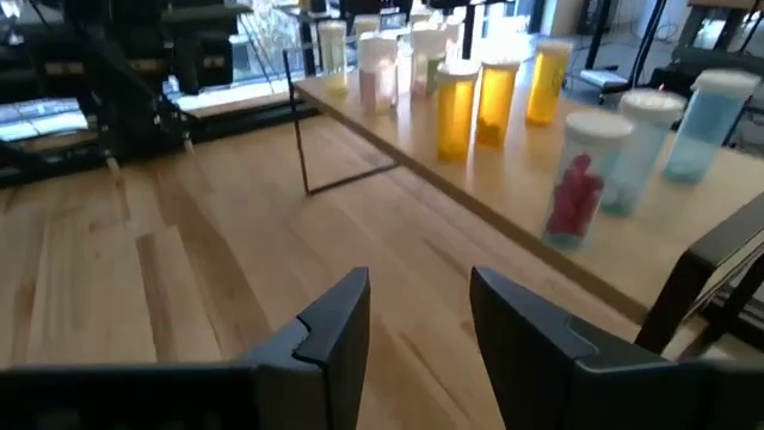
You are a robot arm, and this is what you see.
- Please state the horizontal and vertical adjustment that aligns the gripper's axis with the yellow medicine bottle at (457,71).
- right: 0.030 metres / up: 0.055 metres
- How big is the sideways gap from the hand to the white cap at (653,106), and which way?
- right: 0.114 metres
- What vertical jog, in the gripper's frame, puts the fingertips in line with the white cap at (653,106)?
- up: 0.040 metres
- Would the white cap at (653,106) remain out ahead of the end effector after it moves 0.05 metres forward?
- yes
